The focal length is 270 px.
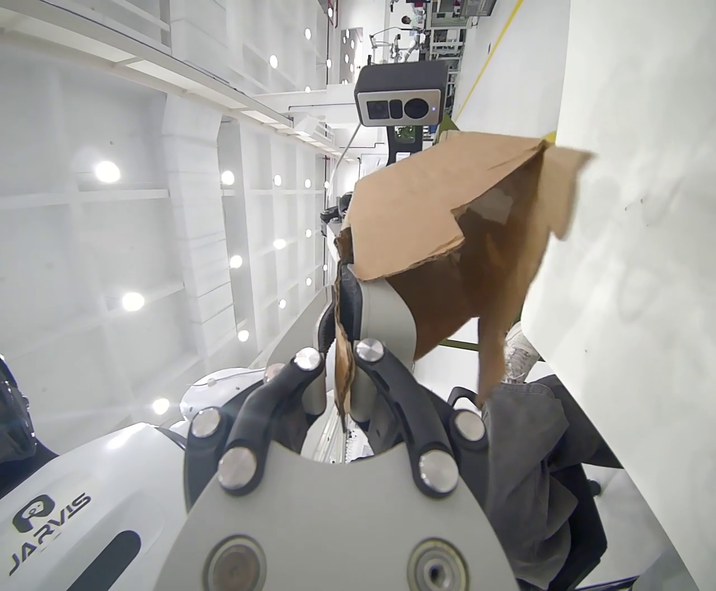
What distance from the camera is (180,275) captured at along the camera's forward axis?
4020mm

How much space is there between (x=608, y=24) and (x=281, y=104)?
5.372 m

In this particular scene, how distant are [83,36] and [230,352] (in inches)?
173.70

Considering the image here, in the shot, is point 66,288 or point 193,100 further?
point 193,100

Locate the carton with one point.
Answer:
[424, 214]

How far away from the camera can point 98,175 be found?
3050 millimetres

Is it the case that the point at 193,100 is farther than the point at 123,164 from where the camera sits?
Yes

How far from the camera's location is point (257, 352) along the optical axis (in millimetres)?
5116

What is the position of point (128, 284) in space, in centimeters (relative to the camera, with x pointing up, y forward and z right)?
(-5.3, 341.3, -286.4)

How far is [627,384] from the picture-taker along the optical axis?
9.51 inches

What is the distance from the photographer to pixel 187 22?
3.358 metres

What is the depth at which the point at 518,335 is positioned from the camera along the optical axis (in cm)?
67.4

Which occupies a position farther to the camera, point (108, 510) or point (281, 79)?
point (281, 79)

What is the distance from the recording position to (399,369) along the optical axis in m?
0.079

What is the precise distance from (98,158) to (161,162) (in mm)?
781

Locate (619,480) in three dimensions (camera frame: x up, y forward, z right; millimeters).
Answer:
(-587, 670, 798)

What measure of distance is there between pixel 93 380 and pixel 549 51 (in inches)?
211.09

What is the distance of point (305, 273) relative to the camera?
6.240 m
